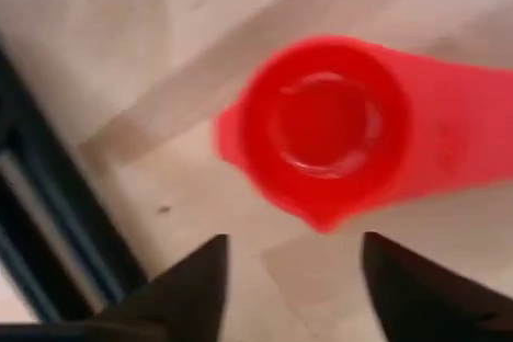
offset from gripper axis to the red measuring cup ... 1.2 inches to the right / 1.1 inches up
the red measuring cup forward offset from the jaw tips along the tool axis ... 1.9 inches
